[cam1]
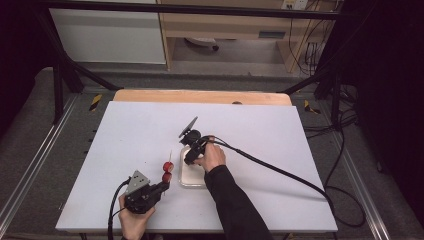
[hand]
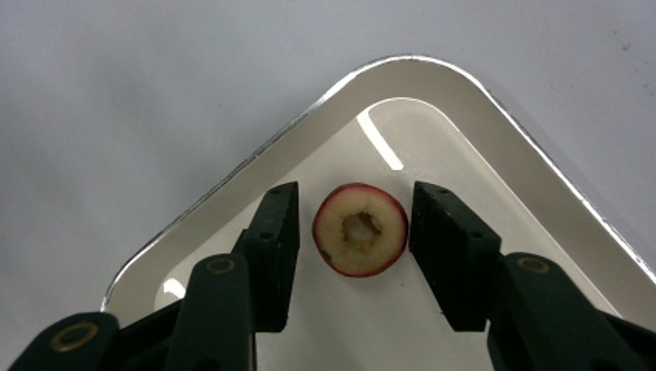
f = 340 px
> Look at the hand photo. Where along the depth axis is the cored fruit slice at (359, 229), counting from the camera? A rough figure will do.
~101 mm
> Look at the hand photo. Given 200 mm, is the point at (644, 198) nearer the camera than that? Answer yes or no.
Yes
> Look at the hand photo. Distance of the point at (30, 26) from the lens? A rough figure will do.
~136 mm
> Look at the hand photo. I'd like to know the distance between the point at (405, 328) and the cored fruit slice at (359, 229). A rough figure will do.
~41 mm
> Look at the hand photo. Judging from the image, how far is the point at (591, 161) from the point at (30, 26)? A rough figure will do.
~218 mm
